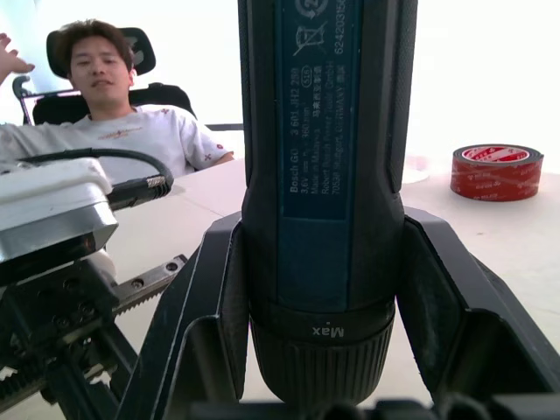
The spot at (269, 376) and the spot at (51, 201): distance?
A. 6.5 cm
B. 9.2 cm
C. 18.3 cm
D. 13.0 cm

B

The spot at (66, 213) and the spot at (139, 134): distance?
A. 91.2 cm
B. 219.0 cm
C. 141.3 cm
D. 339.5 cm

A

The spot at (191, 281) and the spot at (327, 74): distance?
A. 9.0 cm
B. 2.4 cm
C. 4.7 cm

C

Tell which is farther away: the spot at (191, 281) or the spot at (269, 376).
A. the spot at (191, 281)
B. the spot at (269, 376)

B

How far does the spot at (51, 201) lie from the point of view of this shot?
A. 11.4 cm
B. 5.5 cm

A

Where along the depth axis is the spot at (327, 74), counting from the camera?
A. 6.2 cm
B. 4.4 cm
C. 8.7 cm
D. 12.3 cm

A

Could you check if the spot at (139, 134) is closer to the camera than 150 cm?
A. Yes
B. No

A

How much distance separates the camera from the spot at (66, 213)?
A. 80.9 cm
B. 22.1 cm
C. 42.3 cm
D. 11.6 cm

D

